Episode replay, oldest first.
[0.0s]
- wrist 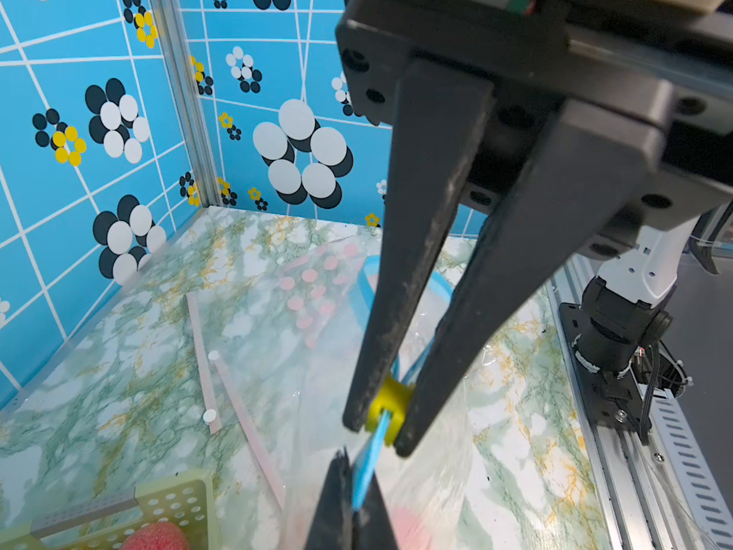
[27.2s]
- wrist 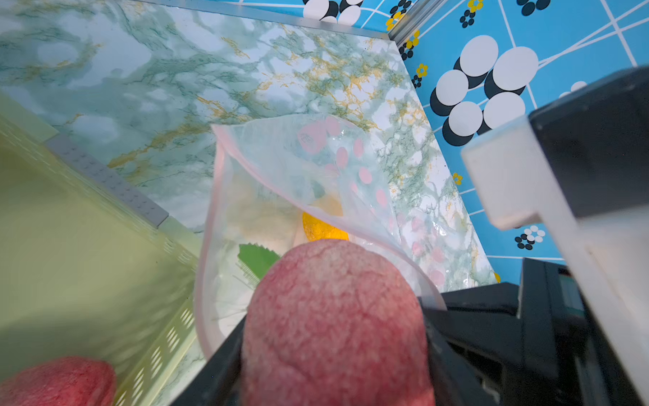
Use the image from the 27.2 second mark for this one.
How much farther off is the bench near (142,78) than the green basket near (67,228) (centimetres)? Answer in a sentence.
The bench near (142,78) is farther from the camera than the green basket near (67,228) by 6.2 cm.

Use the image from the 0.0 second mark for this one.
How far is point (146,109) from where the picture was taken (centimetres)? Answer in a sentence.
Looking through the camera, point (146,109) is about 70.8 cm away.

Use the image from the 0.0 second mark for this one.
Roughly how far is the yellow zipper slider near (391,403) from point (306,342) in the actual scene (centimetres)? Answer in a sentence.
Measured in 3D, the distance from the yellow zipper slider near (391,403) to point (306,342) is 50.8 cm.

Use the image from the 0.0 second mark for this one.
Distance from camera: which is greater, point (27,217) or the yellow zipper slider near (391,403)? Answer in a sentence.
Comparing the yellow zipper slider near (391,403) and point (27,217), the more distant object is point (27,217).

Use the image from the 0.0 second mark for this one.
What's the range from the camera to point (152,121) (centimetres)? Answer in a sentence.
Point (152,121) appears at a camera distance of 72.5 cm.

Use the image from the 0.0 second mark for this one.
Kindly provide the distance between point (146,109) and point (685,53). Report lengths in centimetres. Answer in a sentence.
A straight line from point (146,109) to point (685,53) would be 83.4 cm long.

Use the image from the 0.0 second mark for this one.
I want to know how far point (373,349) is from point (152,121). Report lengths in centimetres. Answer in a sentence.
Between point (373,349) and point (152,121), the distance is 81.8 cm.

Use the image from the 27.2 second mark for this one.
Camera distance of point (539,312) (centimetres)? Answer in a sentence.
Relative to the camera, point (539,312) sits at a depth of 10.5 cm.

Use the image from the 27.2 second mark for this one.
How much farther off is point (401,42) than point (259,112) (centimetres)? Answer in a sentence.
The additional distance from the camera to point (401,42), beyond point (259,112), is 30.0 cm.

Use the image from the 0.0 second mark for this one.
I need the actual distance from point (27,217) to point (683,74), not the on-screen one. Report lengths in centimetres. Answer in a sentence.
From point (27,217) to point (683,74) it is 69.3 cm.

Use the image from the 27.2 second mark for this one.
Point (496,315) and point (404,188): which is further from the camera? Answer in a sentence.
Between point (496,315) and point (404,188), the object deeper in the scene is point (404,188).

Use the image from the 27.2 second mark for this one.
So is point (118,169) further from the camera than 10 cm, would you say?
yep

